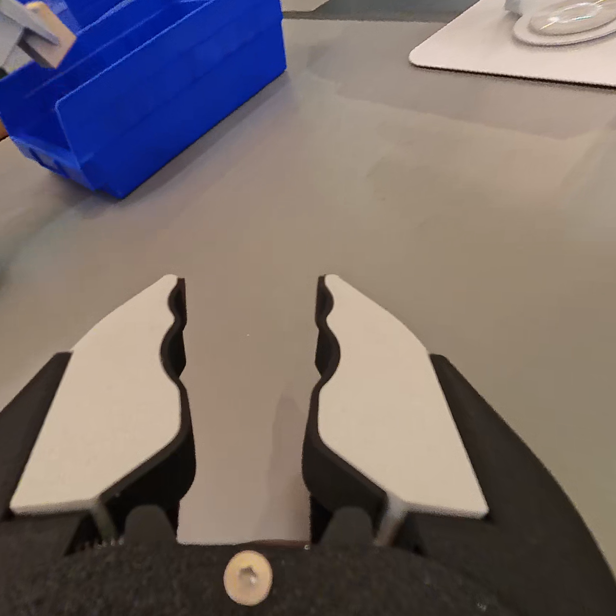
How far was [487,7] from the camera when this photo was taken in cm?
43.5

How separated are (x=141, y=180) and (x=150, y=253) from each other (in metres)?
0.120

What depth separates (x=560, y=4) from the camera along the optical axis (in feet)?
1.254

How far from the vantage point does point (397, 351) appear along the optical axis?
97 millimetres

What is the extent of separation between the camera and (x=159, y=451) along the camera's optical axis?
0.216 feet

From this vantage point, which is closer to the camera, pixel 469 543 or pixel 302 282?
pixel 469 543

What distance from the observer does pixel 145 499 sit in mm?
64

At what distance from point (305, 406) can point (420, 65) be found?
360mm

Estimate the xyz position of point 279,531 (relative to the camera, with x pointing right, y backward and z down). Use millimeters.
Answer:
(-14, -169, 96)

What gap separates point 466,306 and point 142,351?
0.182 m

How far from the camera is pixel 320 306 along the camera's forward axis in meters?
0.121

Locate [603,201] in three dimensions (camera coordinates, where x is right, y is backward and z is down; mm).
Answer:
(164, -250, -61)

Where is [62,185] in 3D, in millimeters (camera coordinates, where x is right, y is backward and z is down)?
(-295, -426, -147)

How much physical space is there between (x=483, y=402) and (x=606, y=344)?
0.147 m

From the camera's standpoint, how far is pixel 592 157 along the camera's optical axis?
273 mm

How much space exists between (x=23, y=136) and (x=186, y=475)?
52.0cm

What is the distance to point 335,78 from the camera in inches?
16.95

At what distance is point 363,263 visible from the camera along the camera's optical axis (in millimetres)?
256

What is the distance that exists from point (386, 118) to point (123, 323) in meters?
0.333
